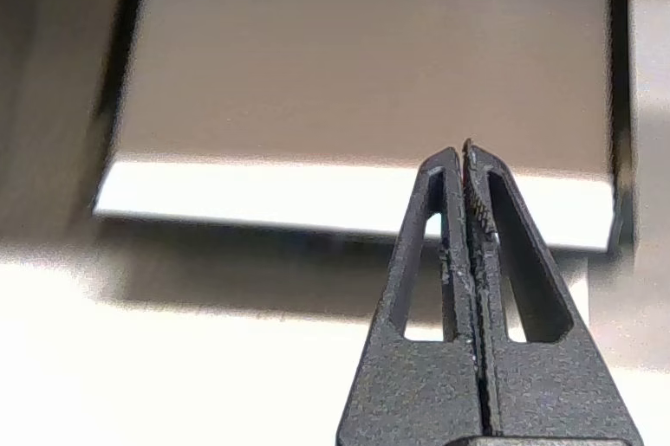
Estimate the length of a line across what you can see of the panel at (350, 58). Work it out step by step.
Physical size: about 20.2 cm
Endpoints: (135, 53), (610, 65)
Apparent size = sqrt((610 - 135)^2 + (65 - 53)^2) = 475 px
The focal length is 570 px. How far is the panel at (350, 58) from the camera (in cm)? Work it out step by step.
Depth = focal length * physical size / apparent size = 570 * 20.2 / 475 = 24.2 cm
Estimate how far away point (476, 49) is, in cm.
23.9
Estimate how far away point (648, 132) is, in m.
0.45
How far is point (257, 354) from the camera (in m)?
0.27
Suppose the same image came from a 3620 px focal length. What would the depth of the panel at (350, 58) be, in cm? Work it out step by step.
Depth = focal length * physical size / apparent size = 3620 * 20.2 / 475 = 153.9 cm
